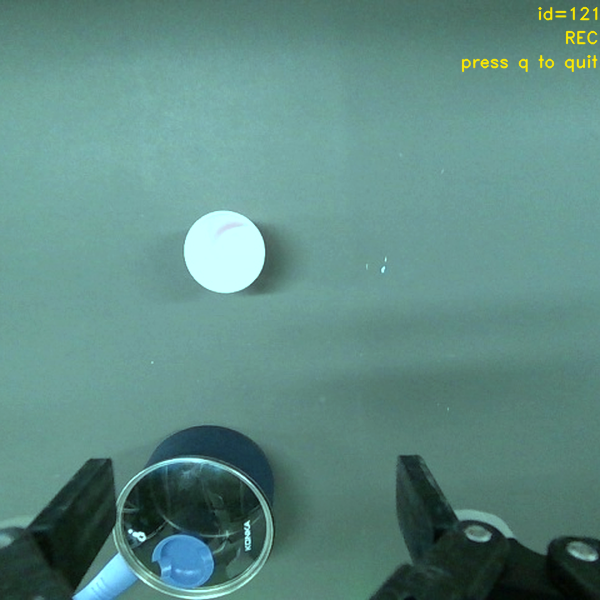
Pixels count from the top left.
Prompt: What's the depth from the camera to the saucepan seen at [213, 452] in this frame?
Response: approx. 52.2 cm

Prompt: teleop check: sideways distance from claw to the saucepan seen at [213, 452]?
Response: left by 7.1 cm

